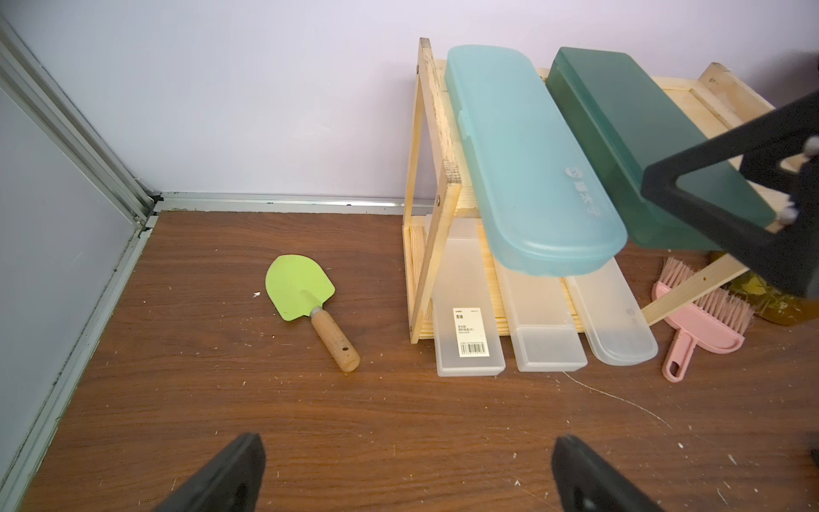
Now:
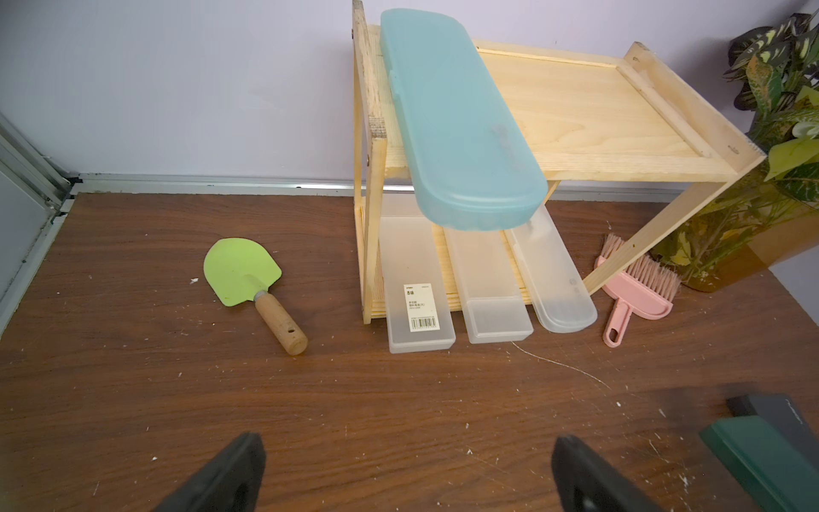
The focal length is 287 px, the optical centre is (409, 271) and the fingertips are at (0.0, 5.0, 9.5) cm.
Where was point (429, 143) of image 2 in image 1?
[503, 187]
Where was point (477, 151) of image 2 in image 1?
[551, 196]
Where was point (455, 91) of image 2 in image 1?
[525, 131]
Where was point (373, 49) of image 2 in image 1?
[440, 86]
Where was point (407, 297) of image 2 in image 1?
[456, 321]
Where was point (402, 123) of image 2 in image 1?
[473, 164]
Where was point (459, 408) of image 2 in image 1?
[507, 436]
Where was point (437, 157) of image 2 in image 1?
[512, 202]
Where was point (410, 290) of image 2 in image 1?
[460, 314]
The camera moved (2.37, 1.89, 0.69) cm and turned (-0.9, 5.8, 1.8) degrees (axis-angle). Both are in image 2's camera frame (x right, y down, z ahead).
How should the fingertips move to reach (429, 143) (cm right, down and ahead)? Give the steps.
In image 1: (503, 187)
Lens distortion: small
Corrected for the turn = (503, 187) rotated by (0.9, -5.8, -1.8) degrees = (469, 182)
Parallax in x = 469 - 429 = 40 px
Pixels from centre = 469 - 409 = 60 px
Depth = (focal length * move right - pixels from centre * move ahead) / parallax = (287 * 2.37 - 60 * 0.69) / 40 = (680.19 - 41.4) / 40 = 638.79 / 40 = 16.0 cm
Right of the camera ~ 1.1 cm
Down from the camera ~ -6.7 cm
Offset = (right, down, depth) - fingertips = (1.1, -6.7, 16.0) - (0.0, 5.0, 9.5) = (1.1, -11.7, 6.5) cm
Is that point where the fingertips would close? no
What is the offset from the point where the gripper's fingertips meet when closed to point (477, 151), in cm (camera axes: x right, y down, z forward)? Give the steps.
In image 1: (551, 196)
Lens distortion: small, but non-square pixels can throw off triangulation
Estimated depth ~ 16.2 cm
Right of the camera ~ 3.8 cm
Down from the camera ~ -6.4 cm
Offset = (right, down, depth) - fingertips = (3.8, -6.4, 16.2) - (0.0, 5.0, 9.5) = (3.8, -11.4, 6.7) cm
Is that point where the fingertips would close? no
